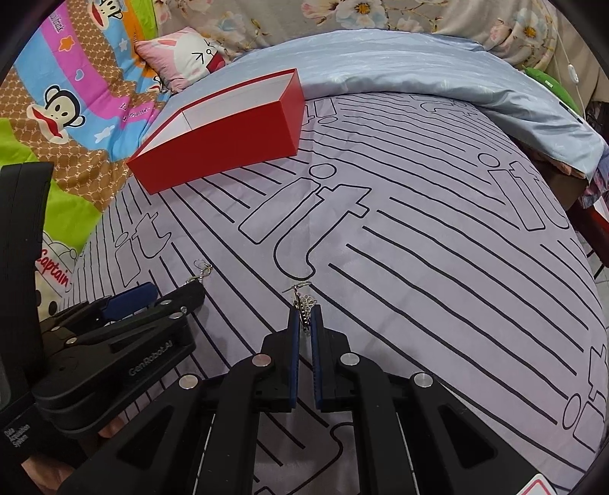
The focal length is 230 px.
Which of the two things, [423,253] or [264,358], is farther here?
[423,253]

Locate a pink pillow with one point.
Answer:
(182, 57)

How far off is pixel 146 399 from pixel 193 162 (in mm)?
249

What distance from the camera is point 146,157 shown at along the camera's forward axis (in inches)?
8.93

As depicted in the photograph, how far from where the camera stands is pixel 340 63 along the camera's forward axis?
365mm

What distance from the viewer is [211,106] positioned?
334mm

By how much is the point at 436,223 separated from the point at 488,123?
252mm

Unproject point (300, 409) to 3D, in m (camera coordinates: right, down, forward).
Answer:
(-0.003, 0.083, 0.108)

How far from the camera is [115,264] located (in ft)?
0.711

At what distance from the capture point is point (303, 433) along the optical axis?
0.100 m

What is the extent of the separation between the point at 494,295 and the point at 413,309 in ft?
0.189

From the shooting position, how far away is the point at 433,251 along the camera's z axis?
14.0cm

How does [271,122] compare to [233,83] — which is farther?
[233,83]

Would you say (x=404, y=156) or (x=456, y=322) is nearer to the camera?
(x=456, y=322)

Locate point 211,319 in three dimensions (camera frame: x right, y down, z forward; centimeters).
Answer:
(-6.6, 4.5, 15.2)

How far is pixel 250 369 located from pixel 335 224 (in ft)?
0.412

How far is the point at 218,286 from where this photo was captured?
0.166m

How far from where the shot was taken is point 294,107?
241 millimetres
